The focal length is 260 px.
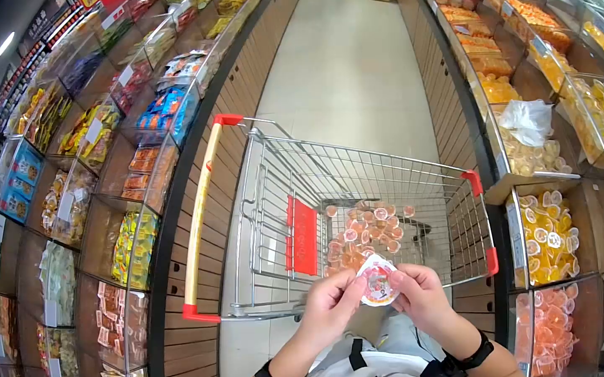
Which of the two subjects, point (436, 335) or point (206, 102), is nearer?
point (436, 335)

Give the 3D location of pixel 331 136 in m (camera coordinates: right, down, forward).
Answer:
(0.189, -0.336, 1.643)

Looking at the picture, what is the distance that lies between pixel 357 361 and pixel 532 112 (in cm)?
90.6

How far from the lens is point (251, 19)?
5.205 feet

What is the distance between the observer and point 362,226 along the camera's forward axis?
0.943 meters

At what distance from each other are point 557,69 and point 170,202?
1.582m

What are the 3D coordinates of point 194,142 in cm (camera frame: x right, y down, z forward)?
(-51.4, -21.7, 113.9)

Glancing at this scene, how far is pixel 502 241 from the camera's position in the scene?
65.9 centimetres

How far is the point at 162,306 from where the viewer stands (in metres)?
0.814

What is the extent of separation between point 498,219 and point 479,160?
0.924 ft

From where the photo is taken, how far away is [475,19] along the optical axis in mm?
999

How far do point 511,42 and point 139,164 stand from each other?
5.866ft

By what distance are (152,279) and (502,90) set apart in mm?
1641

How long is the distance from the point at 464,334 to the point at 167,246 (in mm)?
1007

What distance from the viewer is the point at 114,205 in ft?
2.999

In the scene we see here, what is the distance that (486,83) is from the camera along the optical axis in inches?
33.75

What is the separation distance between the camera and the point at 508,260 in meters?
0.620

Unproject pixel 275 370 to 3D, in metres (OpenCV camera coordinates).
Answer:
(-0.040, 0.220, 0.256)

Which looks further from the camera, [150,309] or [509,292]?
[150,309]

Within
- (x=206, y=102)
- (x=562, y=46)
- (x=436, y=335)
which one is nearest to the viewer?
(x=436, y=335)

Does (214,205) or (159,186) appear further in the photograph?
(214,205)

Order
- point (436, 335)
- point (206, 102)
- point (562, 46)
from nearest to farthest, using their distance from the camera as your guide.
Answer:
point (436, 335)
point (562, 46)
point (206, 102)

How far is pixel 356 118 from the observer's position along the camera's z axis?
166.3cm
